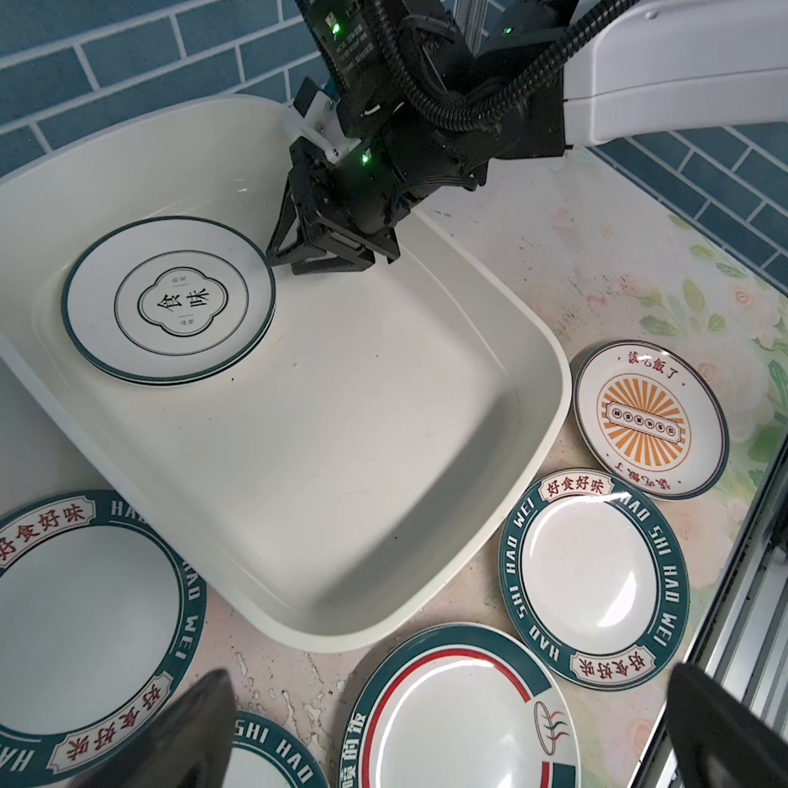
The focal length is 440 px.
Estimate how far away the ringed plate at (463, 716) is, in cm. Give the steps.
Actual span ≈ 16.9 cm
Opposite edges: (353, 705), (565, 705)
Span in pixels = 565 - 353 = 212 px
Distance = focal length · actual span / span in pixels = 440 · 16.9 / 212 = 35.1 cm
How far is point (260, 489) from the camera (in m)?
0.379
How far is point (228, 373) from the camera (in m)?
0.416
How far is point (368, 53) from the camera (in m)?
0.257
